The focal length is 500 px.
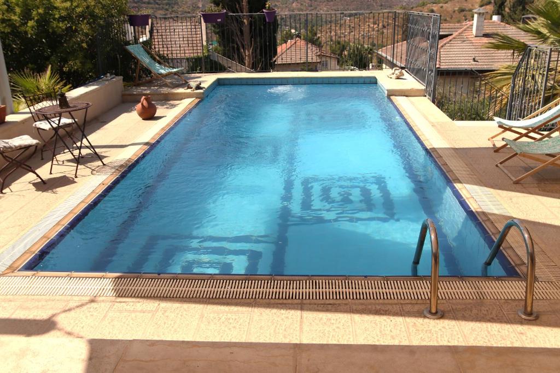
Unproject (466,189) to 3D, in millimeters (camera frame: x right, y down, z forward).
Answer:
(1799, 26, 4770)

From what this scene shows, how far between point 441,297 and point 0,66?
5830mm

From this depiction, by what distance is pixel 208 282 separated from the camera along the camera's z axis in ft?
10.8

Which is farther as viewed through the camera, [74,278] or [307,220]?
[307,220]

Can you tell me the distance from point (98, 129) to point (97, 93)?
1.14 metres

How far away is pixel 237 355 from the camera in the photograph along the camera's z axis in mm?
2441

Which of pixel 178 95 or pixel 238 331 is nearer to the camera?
pixel 238 331

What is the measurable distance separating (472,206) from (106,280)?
10.2ft

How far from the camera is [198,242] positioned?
4.49 metres

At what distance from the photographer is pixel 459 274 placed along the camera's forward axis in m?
3.79

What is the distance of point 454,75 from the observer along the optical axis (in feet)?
63.1

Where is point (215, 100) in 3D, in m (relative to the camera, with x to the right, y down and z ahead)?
(-1.32, -1.77, 10.14)

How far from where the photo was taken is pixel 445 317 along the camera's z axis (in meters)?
2.88

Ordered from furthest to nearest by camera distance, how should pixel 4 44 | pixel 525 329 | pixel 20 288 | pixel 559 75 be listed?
pixel 4 44 > pixel 559 75 > pixel 20 288 > pixel 525 329

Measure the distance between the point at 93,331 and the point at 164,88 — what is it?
26.5 ft

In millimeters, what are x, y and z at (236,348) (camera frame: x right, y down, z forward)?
(-220, 818, 2502)

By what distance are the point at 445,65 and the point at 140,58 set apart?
46.5 feet

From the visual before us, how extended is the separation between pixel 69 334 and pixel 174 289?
0.68 metres

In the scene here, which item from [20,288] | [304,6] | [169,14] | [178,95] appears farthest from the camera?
[304,6]

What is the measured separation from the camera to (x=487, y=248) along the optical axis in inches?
150

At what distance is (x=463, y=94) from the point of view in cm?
1798

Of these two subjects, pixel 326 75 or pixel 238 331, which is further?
pixel 326 75

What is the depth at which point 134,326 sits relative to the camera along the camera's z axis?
2.85 metres
